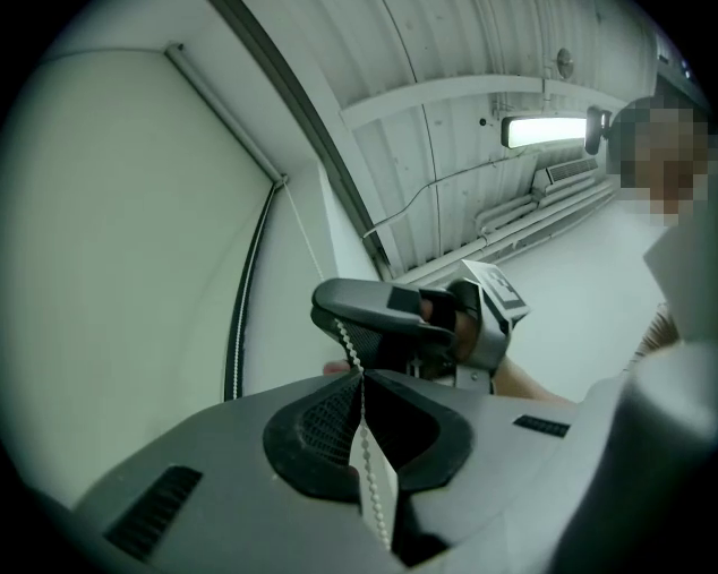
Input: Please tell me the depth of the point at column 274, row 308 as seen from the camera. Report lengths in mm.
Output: Around 306 mm
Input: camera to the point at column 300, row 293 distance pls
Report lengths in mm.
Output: Around 294 mm
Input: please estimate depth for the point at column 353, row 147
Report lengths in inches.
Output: Around 28.0 in
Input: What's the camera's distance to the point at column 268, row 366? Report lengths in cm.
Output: Around 24.8 cm
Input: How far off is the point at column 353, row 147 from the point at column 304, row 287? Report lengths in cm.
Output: Around 80.8 cm
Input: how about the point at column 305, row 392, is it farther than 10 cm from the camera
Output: Nope
